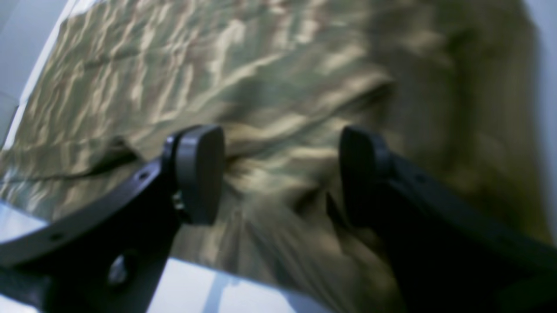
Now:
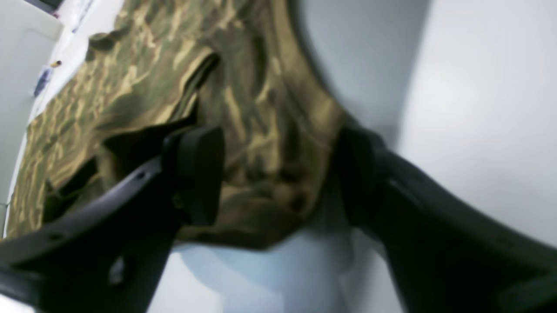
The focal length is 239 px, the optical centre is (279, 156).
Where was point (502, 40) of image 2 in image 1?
out of view
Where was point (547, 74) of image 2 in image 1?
out of view
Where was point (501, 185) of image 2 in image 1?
out of view
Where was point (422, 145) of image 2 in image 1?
out of view
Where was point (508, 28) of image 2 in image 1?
out of view
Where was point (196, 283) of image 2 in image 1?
out of view
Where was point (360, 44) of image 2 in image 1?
out of view
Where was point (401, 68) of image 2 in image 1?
out of view
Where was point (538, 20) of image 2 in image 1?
out of view
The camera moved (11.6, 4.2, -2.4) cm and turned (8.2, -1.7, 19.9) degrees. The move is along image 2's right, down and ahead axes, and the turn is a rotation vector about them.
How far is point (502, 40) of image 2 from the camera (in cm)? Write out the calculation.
In image 1: out of view, so can't triangulate
Depth by eye ≈ 10.3 cm
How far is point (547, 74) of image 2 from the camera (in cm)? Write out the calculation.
In image 1: out of view, so can't triangulate
Depth by eye ≈ 9.2 cm
